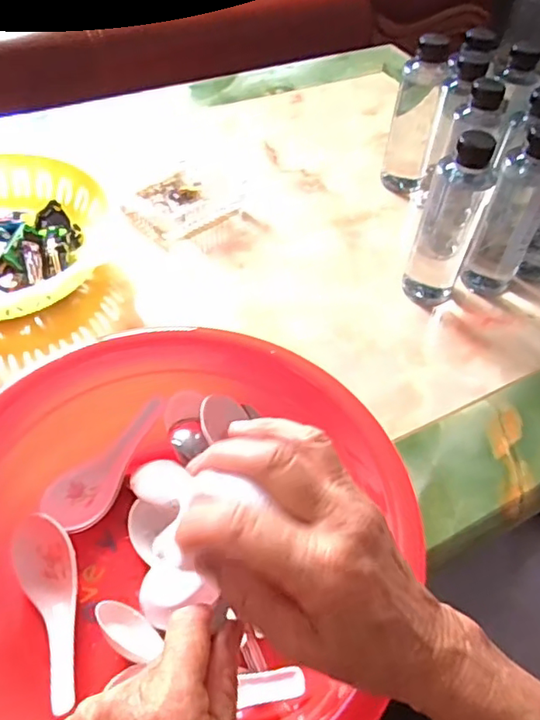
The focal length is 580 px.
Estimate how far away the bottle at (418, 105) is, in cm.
67.9
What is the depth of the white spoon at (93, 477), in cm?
44.2
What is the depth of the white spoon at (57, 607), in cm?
38.3
